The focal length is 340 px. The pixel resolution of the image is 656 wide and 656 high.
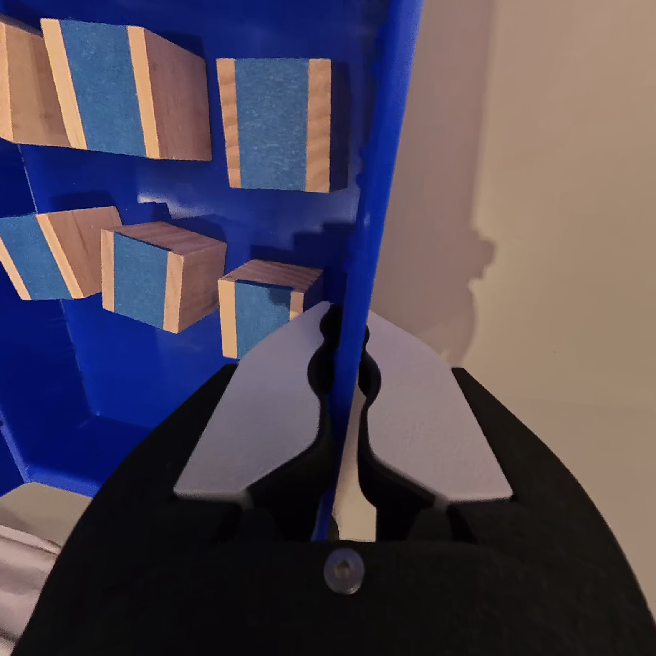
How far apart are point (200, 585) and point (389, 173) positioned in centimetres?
8.1

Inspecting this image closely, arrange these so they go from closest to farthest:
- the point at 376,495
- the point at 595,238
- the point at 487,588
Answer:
the point at 487,588
the point at 376,495
the point at 595,238

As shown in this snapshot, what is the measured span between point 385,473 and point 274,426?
0.026 metres

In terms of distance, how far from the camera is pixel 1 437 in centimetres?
20.5

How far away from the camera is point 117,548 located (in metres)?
0.055

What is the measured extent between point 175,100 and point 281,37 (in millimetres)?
48

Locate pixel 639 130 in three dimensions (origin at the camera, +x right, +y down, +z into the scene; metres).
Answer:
(0.122, -0.076, 0.126)

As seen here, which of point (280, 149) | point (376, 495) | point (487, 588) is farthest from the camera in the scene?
point (280, 149)

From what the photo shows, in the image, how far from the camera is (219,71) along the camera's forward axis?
0.381ft

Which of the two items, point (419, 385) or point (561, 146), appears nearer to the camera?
point (419, 385)

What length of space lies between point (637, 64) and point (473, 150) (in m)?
0.059

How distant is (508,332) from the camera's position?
6.69 inches

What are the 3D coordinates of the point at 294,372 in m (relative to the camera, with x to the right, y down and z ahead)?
(-0.009, 0.013, 0.092)

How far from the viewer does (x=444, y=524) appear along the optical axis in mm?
56

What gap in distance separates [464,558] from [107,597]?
52 millimetres

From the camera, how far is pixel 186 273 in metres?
0.153

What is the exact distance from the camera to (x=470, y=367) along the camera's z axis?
18.2 cm

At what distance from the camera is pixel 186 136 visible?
0.145 meters

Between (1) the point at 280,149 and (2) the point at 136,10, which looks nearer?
(1) the point at 280,149

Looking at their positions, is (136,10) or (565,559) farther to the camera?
(136,10)

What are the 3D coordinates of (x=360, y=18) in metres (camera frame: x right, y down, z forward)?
(0.013, -0.114, 0.128)

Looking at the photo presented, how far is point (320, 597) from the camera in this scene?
4.5 cm

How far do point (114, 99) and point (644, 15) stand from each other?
18.9cm
